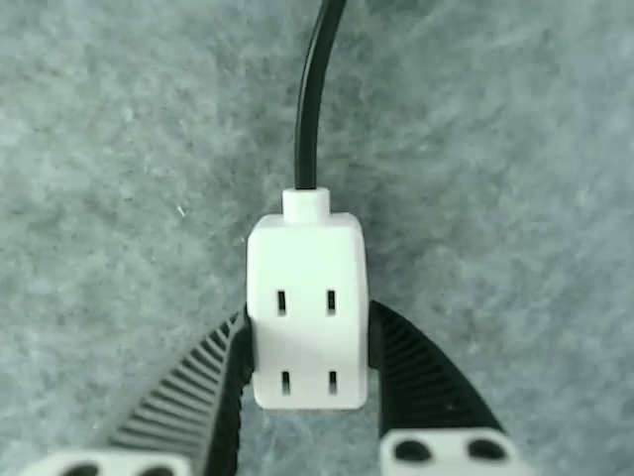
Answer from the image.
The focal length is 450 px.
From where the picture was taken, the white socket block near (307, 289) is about 0.107 metres away.
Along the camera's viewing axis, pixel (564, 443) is 0.152 metres out.
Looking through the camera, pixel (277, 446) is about 0.150 metres away.
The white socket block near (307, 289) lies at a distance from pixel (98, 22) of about 0.075 metres.
